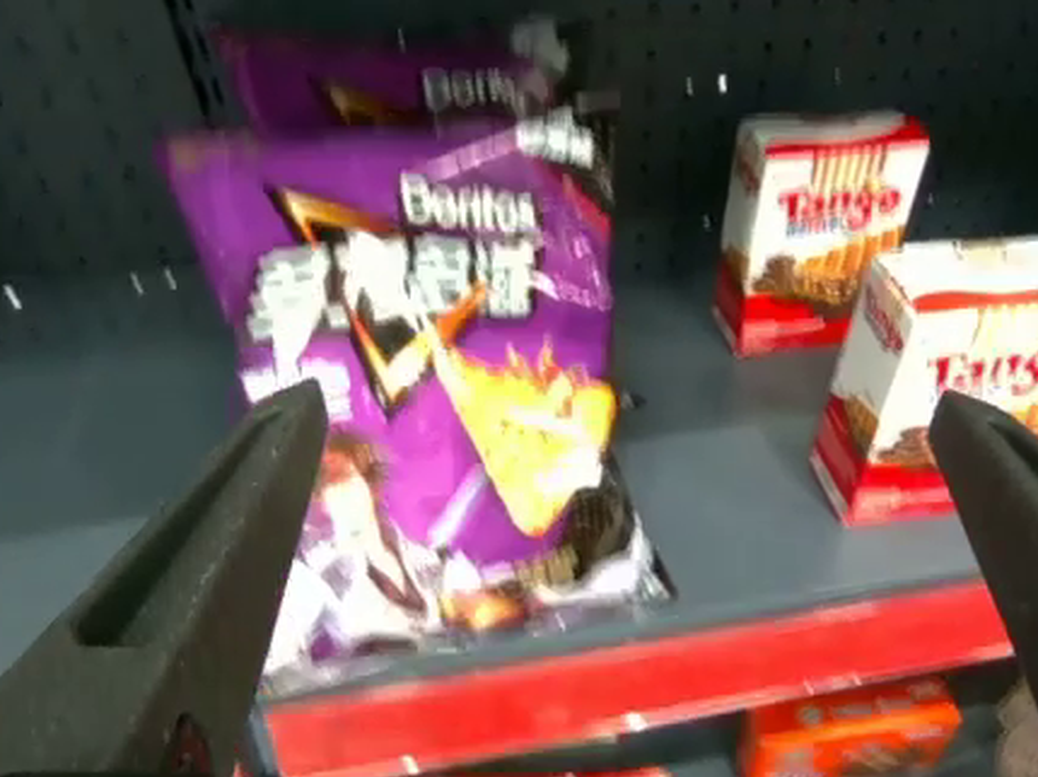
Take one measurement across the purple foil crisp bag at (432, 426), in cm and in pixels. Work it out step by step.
Real size ≈ 21.8 cm
Opposite edges: (375, 132), (474, 639)
Size in pixels = sqrt((474 - 375)^2 + (639 - 132)^2) = 517 px
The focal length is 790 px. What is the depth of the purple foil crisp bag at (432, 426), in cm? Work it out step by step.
Distance = focal length * real size / size in pixels = 790 * 21.8 / 517 = 33.3 cm
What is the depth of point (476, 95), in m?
0.40
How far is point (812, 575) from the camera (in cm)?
39.6
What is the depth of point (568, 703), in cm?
36.5
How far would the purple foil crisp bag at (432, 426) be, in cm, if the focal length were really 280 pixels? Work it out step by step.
Distance = focal length * real size / size in pixels = 280 * 21.8 / 517 = 11.8 cm
